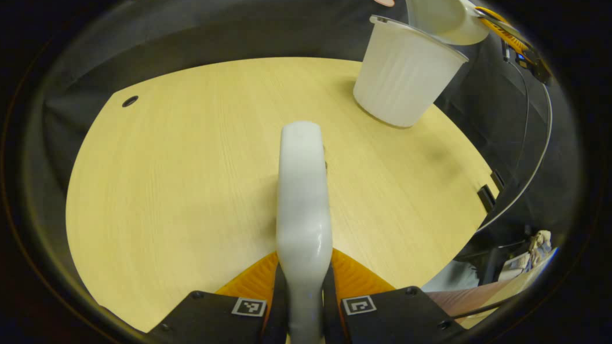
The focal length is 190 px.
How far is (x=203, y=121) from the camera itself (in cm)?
31.5

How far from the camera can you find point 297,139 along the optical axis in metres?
0.146

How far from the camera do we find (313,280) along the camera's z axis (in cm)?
10.1

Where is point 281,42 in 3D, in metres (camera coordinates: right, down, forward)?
(-0.078, -0.488, 0.471)

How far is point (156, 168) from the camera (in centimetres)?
24.4

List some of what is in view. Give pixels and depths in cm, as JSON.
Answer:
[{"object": "broom", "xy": [303, 187], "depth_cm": 12.6}, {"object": "table", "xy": [163, 187], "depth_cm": 23.1}]

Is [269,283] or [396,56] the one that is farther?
[396,56]

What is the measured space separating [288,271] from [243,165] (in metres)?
0.213

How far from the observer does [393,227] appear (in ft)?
0.862

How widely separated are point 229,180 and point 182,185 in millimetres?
80

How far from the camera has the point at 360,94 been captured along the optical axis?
1.306 ft

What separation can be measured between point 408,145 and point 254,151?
0.334 meters

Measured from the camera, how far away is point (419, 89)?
294 millimetres

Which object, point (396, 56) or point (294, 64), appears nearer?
point (396, 56)

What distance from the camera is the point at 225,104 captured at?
35.0 cm

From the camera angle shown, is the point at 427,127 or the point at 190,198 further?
the point at 427,127

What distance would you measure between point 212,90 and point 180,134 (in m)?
0.169

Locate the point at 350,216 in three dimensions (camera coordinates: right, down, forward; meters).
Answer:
(0.067, 0.076, 0.263)
